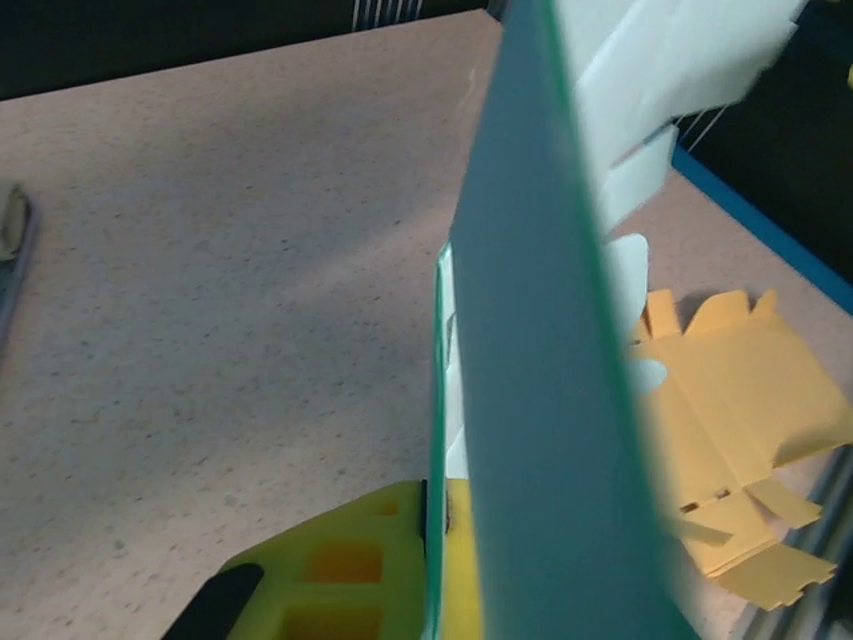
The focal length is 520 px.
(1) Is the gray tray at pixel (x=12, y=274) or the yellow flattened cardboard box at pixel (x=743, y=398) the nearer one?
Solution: The gray tray.
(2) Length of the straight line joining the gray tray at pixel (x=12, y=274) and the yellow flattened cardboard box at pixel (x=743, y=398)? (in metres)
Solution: 0.607 m.
